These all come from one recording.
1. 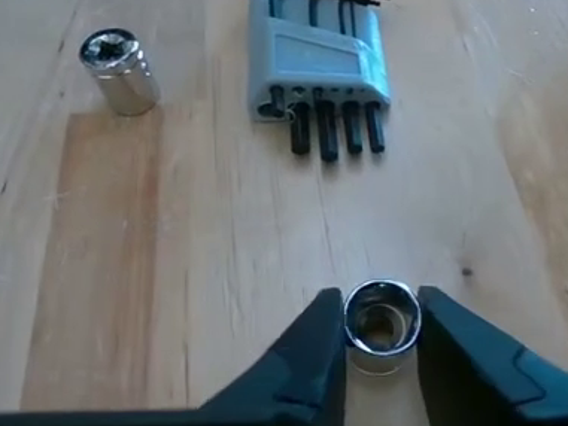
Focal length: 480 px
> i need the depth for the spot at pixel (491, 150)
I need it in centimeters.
13.9
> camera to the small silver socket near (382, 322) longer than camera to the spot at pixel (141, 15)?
no
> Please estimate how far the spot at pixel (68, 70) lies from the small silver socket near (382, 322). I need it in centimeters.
13.5
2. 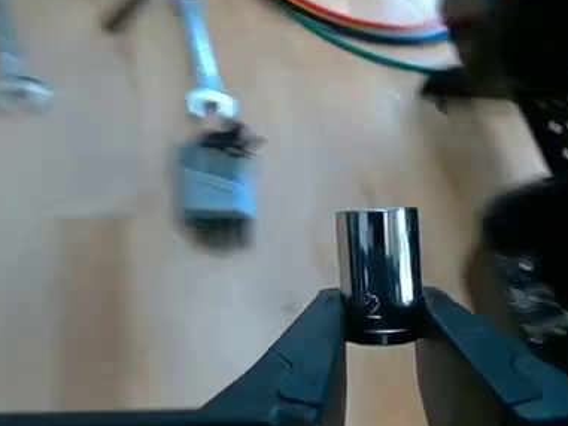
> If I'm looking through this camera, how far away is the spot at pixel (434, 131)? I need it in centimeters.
35.1
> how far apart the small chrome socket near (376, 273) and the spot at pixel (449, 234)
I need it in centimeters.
22.0
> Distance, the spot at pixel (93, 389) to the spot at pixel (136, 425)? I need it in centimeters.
21.0
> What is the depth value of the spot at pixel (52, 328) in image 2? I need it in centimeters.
23.6
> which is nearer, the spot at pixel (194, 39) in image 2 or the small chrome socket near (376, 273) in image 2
small chrome socket near (376, 273) in image 2
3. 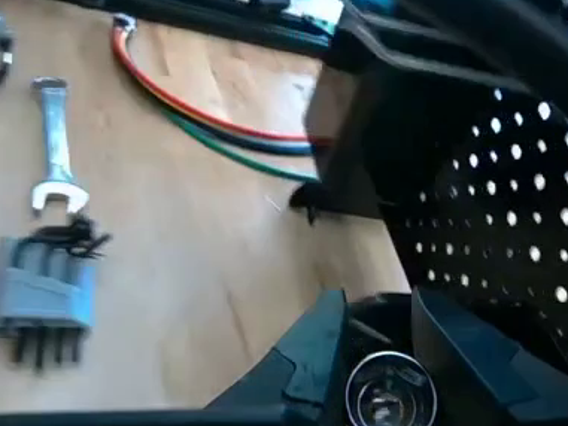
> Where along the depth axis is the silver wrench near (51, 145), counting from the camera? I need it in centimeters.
33.3
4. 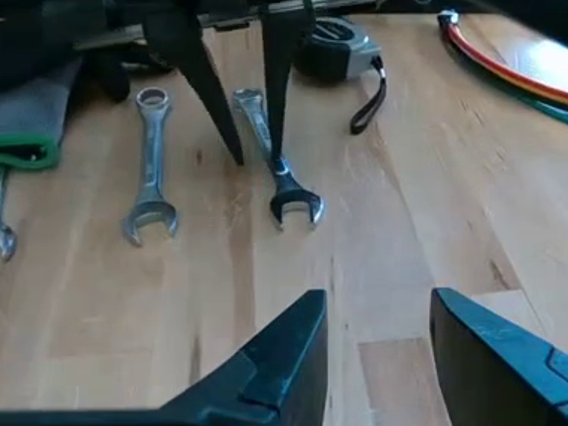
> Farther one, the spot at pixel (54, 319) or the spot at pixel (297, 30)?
spot at pixel (297, 30)
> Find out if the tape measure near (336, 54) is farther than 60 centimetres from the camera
no
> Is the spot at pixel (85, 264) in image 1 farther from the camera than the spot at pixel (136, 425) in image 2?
yes
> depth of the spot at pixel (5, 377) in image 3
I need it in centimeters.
22.1
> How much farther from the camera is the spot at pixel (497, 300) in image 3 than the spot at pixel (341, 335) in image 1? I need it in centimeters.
15.3
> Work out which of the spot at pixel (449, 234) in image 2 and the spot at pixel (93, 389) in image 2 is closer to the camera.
spot at pixel (93, 389) in image 2
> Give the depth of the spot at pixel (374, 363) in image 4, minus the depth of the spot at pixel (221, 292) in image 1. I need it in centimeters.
7.5
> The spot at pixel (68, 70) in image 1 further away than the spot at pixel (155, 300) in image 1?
yes
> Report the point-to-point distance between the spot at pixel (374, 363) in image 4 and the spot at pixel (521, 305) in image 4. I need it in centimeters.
8.0
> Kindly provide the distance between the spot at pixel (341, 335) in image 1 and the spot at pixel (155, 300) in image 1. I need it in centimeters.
5.8
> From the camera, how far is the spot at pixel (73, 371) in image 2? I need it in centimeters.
22.5
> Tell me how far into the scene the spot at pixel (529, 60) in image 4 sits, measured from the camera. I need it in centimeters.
40.0
